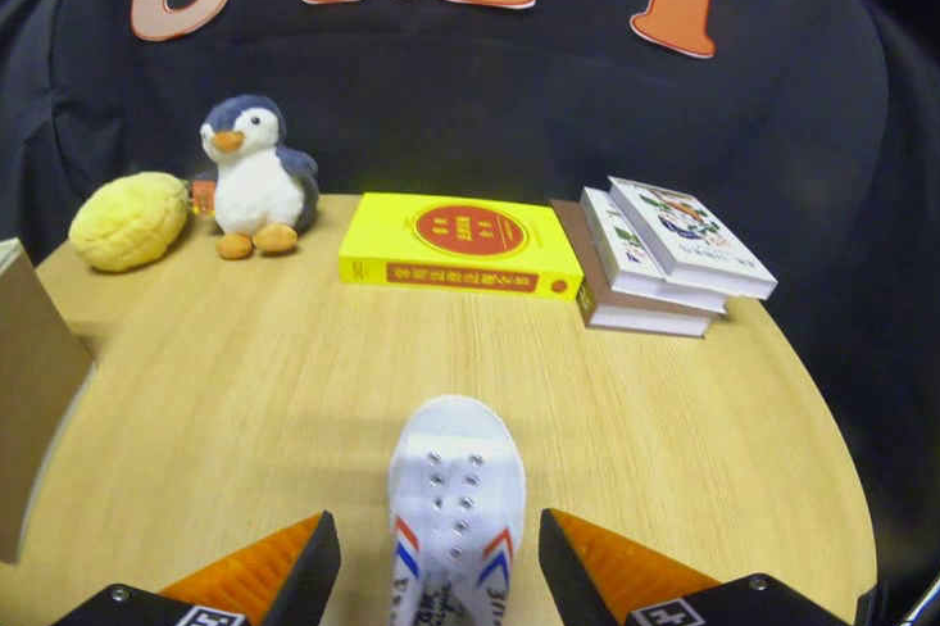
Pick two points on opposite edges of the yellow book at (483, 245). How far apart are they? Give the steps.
True span ≈ 25.0 cm
Edge pixels: (345, 235), (574, 253)
Apparent span = √((574 - 345)² + (253 - 235)²) = 230 px
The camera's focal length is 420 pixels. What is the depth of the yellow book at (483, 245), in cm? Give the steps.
Depth = focal length × true span / apparent span = 420 × 25.0 / 230 = 45.7 cm
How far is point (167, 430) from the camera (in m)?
0.281
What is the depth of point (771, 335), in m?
0.423
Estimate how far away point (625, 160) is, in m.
0.550
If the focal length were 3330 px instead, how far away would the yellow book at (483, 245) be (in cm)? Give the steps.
Depth = focal length × true span / apparent span = 3330 × 25.0 / 230 = 362.0 cm
